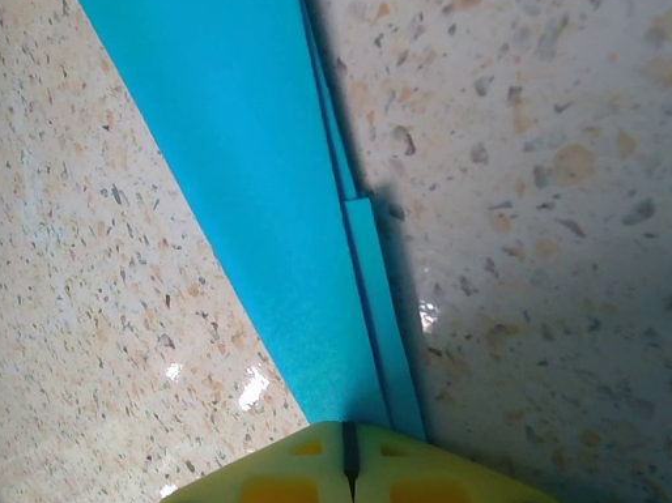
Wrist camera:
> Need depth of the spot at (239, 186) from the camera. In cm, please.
9.4
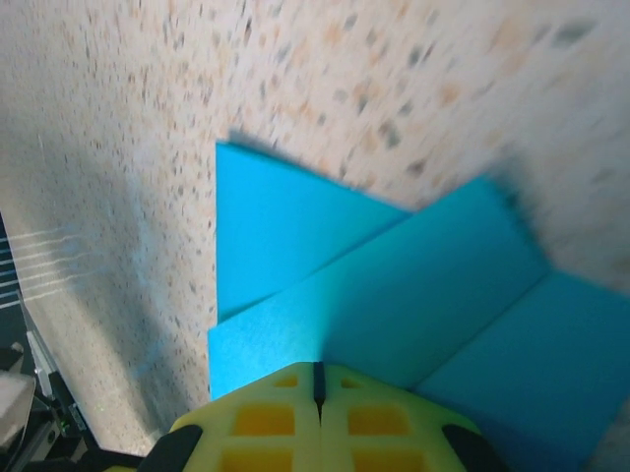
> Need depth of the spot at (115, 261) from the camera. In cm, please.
19.7
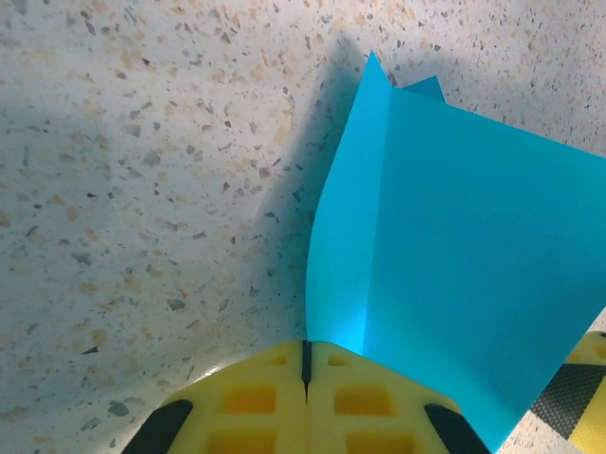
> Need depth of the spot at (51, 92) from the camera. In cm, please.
7.1
